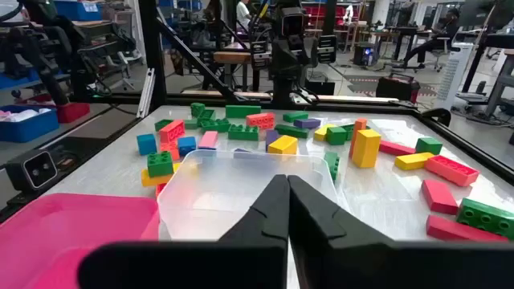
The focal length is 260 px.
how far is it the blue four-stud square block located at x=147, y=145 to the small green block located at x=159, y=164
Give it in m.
0.159

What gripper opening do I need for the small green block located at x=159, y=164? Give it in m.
0.030

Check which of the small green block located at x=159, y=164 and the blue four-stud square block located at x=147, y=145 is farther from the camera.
blue four-stud square block

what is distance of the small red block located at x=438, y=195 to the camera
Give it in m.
0.368

